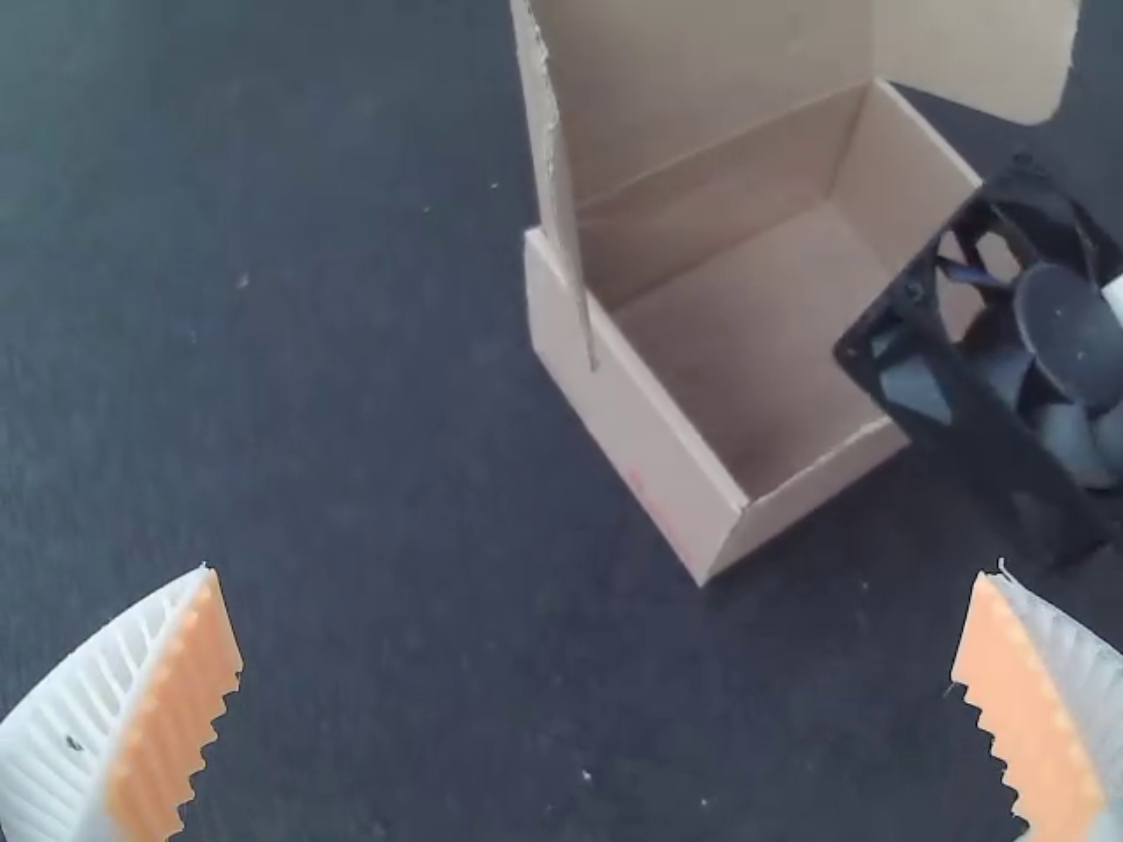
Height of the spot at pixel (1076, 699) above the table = 27.6 centimetres
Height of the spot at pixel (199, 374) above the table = 0.0 centimetres
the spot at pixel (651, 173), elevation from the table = 9.2 centimetres
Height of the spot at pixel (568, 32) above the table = 16.6 centimetres
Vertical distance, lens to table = 37.0 centimetres
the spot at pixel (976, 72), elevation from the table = 13.2 centimetres
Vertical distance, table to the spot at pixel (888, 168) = 6.1 centimetres
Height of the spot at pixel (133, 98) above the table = 0.0 centimetres
